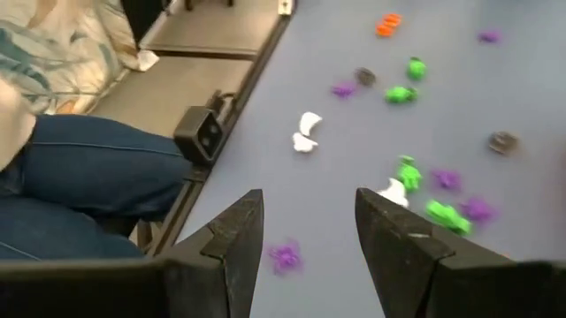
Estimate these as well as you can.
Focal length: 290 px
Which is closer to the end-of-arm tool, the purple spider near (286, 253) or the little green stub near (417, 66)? purple spider
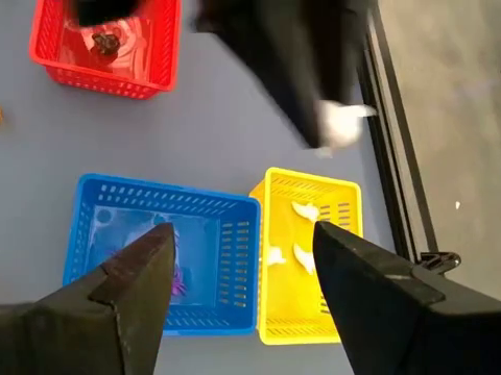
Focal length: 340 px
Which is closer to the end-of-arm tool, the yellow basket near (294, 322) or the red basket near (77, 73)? red basket
